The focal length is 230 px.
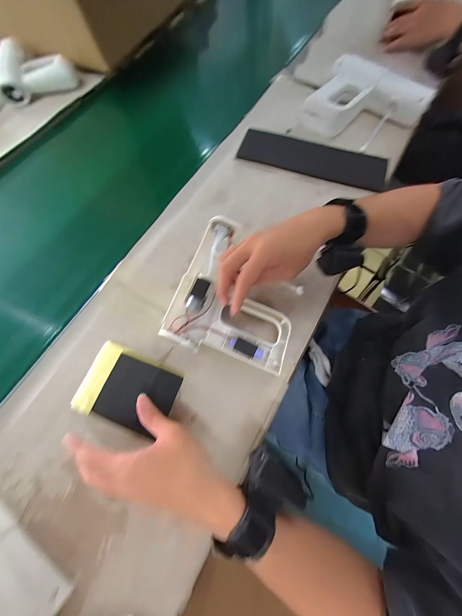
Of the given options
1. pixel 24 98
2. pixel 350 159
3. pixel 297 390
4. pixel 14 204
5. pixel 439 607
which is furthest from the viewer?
pixel 14 204

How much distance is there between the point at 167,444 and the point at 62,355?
0.224m

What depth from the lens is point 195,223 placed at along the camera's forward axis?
448 millimetres

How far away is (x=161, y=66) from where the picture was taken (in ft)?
2.925

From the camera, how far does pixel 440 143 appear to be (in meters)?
0.689

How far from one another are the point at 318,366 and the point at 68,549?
430mm

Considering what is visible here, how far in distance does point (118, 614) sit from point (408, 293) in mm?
1328

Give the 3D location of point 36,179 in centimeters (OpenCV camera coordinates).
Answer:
(-58.4, -38.7, 70.3)

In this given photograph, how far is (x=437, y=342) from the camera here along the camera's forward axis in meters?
0.349

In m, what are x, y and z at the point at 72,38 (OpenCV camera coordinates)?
(-0.362, -0.617, 0.537)

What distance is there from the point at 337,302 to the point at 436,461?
19.88 inches

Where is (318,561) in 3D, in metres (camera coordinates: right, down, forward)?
(0.088, 0.253, 0.235)

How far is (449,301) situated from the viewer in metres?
0.335

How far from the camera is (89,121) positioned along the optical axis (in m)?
0.650

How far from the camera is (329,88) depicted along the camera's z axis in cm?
50.1

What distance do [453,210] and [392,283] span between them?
0.962 meters

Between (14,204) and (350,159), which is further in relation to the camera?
(14,204)

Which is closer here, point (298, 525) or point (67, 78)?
point (298, 525)

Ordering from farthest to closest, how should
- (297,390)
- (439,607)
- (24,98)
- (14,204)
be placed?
1. (14,204)
2. (24,98)
3. (297,390)
4. (439,607)

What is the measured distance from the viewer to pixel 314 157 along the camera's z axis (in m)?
0.494

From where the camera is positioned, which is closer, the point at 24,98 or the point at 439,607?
the point at 439,607

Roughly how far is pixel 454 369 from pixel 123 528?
0.452 m

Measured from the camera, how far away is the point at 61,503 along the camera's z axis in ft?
0.972
